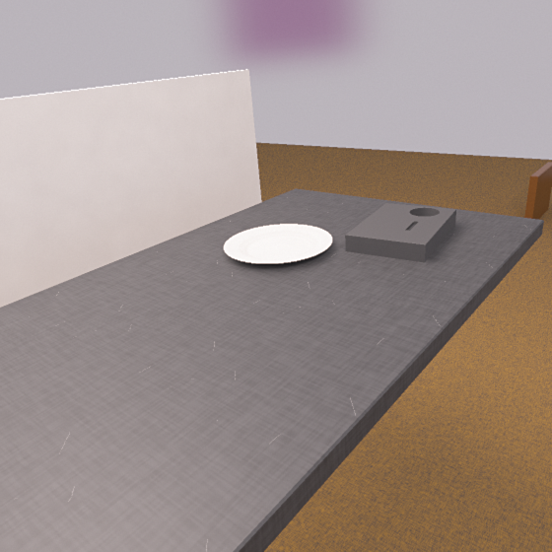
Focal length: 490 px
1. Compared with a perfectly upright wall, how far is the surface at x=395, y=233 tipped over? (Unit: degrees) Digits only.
90
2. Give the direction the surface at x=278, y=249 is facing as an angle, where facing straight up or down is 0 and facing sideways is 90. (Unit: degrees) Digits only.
0
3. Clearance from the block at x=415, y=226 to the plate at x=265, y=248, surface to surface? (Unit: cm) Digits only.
2.3
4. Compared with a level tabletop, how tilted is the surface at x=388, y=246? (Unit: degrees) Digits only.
90
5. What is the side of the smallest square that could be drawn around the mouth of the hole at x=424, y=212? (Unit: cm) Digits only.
5.2
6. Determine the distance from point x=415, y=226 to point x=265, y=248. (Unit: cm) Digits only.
25.3
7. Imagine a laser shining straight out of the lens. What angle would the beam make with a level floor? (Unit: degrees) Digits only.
24
